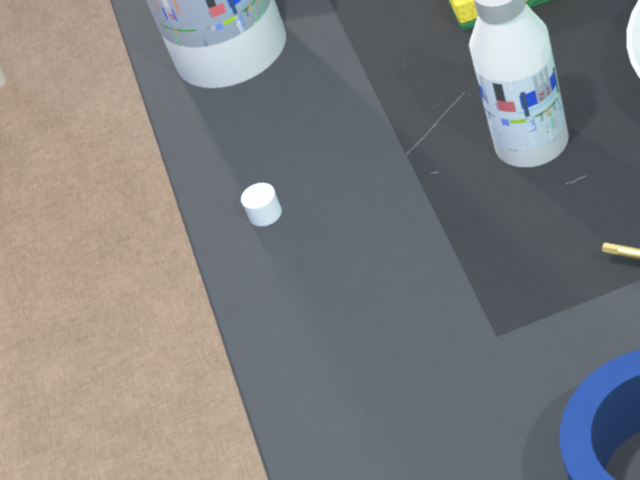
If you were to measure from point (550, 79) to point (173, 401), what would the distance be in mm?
895

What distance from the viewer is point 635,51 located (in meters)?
0.958

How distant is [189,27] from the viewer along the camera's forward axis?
1067mm

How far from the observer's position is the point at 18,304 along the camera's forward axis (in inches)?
74.51

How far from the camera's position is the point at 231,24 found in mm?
1068

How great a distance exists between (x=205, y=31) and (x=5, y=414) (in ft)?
2.757

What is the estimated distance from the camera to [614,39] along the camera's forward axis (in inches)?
40.46

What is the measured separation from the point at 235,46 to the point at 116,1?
18.0 cm

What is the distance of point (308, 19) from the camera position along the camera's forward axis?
1134 millimetres

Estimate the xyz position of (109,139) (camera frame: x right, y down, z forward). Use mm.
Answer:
(-292, -139, 2068)

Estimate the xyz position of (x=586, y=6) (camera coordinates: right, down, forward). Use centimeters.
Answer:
(18.9, -16.6, 105.9)

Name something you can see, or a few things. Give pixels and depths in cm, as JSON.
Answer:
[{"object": "bottle", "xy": [518, 83], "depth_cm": 91.5}]

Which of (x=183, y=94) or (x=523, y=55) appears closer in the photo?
(x=523, y=55)

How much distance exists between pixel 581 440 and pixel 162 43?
1.777ft

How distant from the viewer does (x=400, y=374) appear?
88.0cm

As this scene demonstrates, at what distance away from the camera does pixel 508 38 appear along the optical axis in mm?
898

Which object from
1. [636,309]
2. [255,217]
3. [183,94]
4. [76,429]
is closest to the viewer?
[636,309]

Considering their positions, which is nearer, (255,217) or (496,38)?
(496,38)
